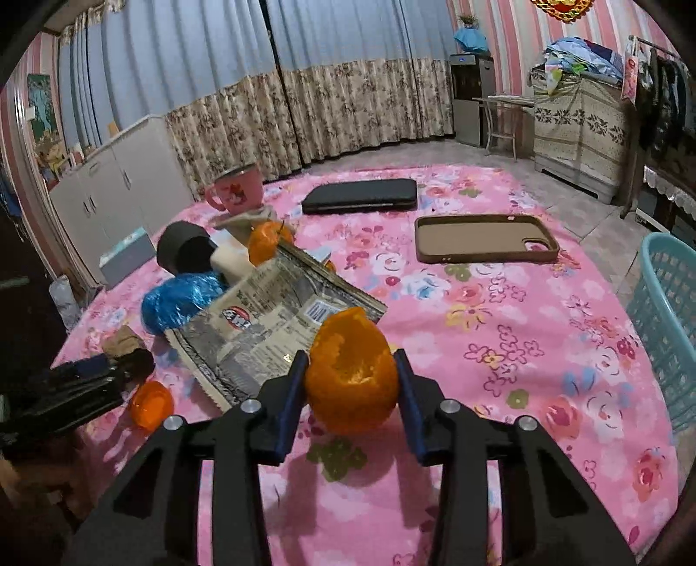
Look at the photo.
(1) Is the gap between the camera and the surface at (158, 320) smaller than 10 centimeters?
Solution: nope
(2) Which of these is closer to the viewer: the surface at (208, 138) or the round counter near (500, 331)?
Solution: the round counter near (500, 331)
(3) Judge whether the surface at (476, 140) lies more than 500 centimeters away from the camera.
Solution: nope
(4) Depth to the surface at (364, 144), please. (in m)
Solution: 2.377 meters
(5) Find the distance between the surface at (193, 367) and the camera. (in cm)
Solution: 14.0 centimeters
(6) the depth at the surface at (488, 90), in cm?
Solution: 183.1 centimeters
